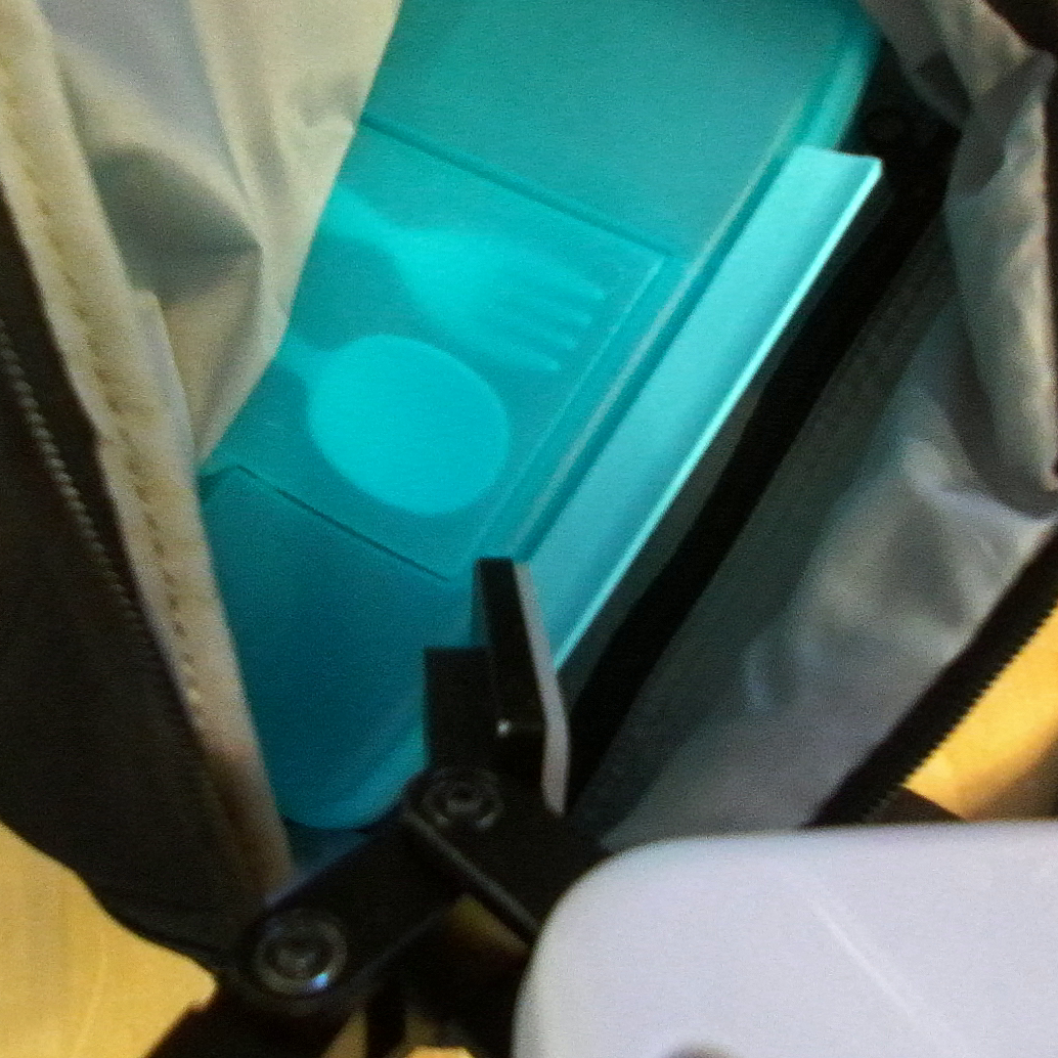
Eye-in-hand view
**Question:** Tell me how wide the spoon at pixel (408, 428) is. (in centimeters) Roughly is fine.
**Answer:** Around 3 centimeters.

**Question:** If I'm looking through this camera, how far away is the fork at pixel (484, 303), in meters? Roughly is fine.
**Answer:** Around 0.23 meters.

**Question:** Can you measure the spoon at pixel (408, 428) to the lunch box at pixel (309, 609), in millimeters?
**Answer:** Around 44 millimeters.

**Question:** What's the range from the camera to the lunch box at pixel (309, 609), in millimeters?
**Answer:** Around 230 millimeters.

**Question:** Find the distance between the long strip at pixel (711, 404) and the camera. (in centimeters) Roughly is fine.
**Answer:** Around 21 centimeters.

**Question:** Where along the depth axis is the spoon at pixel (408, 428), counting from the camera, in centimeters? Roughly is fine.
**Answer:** Around 23 centimeters.

